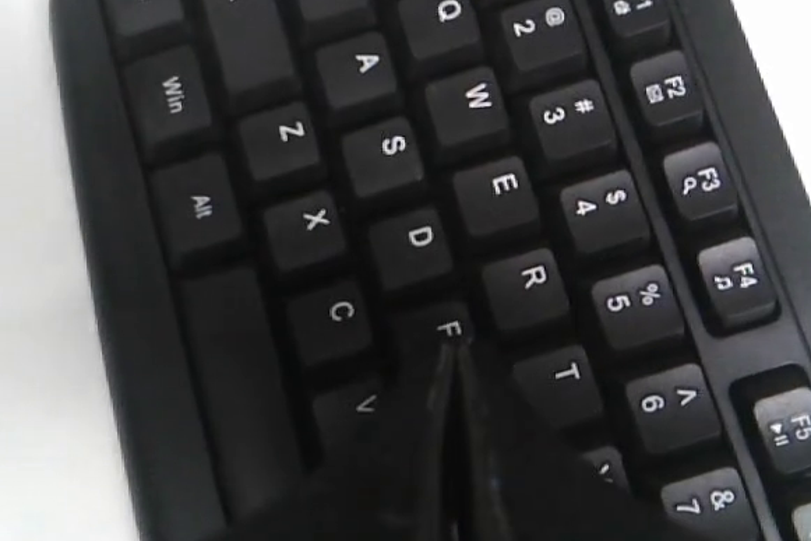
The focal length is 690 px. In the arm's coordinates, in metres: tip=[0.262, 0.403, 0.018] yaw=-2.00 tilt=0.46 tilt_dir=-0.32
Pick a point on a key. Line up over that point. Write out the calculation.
Key: at (246, 32)
Going straight down, the gripper lands at: (455, 419)
Gap right in the image ~ -0.045 m
Gap up in the image ~ 0.077 m
Image right, in the arm's axes = (cos(yaw), sin(yaw)) = (cos(-2.00), sin(-2.00)) = (-0.416, -0.909)
Image up, in the arm's axes = (-sin(yaw), cos(yaw)) = (0.909, -0.416)
Move = gap right * image right + gap up * image up = -0.045 * (-0.416, -0.909) + 0.077 * (0.909, -0.416) = (0.089, 0.009) m
Goal = tip + move = (0.262, 0.403) + (0.089, 0.009) = (0.351, 0.412) m
Length of the move = sqrt(0.089**2 + 0.009**2) = 0.089 m
Lined up before the move (within 0.02 m)? 0.089 >= 0.02, so no
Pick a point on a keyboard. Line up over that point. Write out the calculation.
Keyboard: at (358, 146)
Going straight down, the gripper lands at: (455, 419)
Gap right in the image ~ -0.021 m
Gap up in the image ~ 0.053 m
Image right, in the arm's axes = (cos(yaw), sin(yaw)) = (cos(-2.00), sin(-2.00)) = (-0.416, -0.909)
Image up, in the arm's axes = (-sin(yaw), cos(yaw)) = (0.909, -0.416)
Move = gap right * image right + gap up * image up = -0.021 * (-0.416, -0.909) + 0.053 * (0.909, -0.416) = (0.057, -0.003) m
Goal = tip + move = (0.262, 0.403) + (0.057, -0.003) = (0.319, 0.400) m
Length of the move = sqrt(0.057**2 + (-0.003)**2) = 0.057 m
Lined up before the move (within 0.02 m)? 0.057 >= 0.02, so no
